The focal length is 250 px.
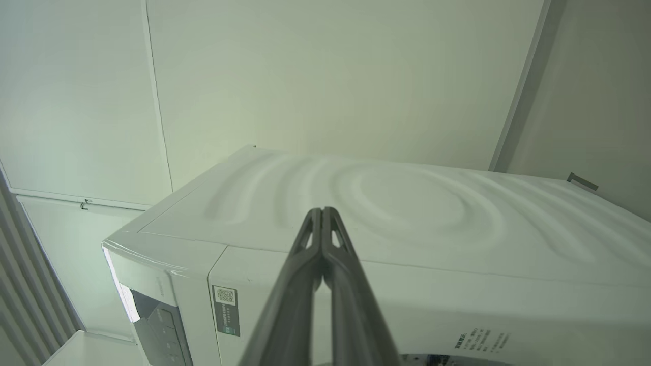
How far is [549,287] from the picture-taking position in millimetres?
224

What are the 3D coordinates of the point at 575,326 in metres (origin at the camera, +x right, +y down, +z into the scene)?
(0.216, 0.125, 0.205)

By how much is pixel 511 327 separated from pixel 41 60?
1202 millimetres

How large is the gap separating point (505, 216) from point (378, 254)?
0.210 meters

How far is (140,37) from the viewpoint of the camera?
0.671m

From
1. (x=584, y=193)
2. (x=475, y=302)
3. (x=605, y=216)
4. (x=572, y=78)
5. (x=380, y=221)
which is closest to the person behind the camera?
(x=475, y=302)

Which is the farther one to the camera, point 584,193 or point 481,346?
point 584,193

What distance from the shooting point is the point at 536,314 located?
7.97 inches

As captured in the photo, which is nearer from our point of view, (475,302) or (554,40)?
(475,302)

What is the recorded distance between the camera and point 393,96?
2.362ft

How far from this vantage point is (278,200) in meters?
0.310

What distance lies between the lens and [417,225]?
28.2 cm

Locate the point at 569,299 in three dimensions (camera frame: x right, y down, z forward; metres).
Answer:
(0.219, 0.105, 0.215)

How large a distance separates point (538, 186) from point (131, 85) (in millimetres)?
1018

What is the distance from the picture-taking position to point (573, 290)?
0.224 meters

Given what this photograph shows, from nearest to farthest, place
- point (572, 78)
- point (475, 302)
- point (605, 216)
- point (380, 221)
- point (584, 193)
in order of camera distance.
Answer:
point (475, 302) → point (380, 221) → point (605, 216) → point (584, 193) → point (572, 78)

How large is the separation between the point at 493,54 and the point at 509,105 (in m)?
0.153

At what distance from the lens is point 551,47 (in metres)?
0.663

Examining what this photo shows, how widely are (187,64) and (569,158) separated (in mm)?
1033

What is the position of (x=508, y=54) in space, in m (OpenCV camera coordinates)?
(0.491, -0.338, 0.661)

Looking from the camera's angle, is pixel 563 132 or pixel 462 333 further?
pixel 563 132

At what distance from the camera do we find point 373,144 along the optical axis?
0.775 meters

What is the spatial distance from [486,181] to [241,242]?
41.1cm
